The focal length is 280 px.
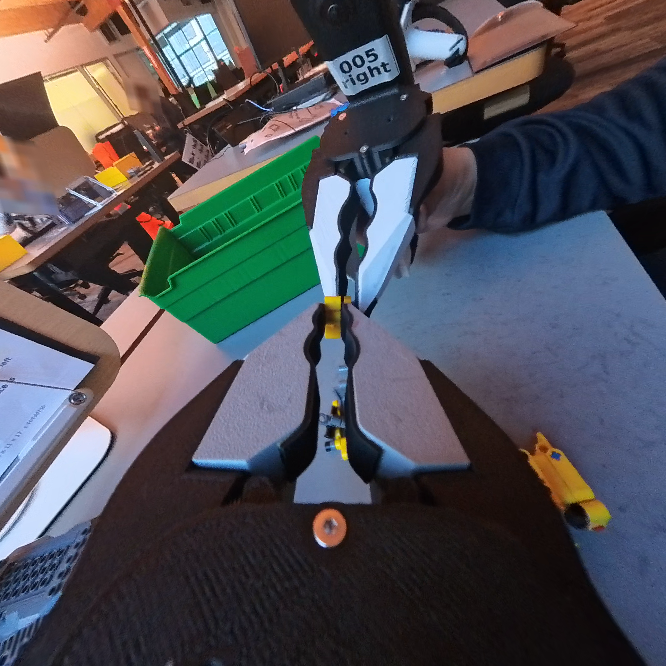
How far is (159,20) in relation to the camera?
4881 millimetres

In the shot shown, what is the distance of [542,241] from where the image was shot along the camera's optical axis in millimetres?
259

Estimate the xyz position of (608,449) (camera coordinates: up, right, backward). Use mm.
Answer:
(-63, 149, -151)

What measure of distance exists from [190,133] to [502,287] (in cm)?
369.6

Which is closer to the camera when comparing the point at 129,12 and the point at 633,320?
the point at 633,320

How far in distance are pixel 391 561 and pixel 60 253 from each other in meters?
1.951

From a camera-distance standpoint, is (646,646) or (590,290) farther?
(590,290)

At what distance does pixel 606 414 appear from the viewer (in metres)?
0.161

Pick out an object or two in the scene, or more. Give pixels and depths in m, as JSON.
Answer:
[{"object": "green plastic bin", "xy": [230, 259], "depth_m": 0.288}]

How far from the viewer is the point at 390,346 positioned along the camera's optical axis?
10.1 centimetres

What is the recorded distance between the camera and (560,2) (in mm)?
1132

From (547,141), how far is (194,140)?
3519 mm

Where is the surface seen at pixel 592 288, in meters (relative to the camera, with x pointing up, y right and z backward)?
(0.034, 0.197, -0.212)

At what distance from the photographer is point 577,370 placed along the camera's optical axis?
0.181 meters

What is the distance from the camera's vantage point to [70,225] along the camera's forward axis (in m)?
1.480

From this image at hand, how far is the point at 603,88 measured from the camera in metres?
1.732

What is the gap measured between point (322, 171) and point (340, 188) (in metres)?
0.025

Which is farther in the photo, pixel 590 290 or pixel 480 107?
pixel 480 107
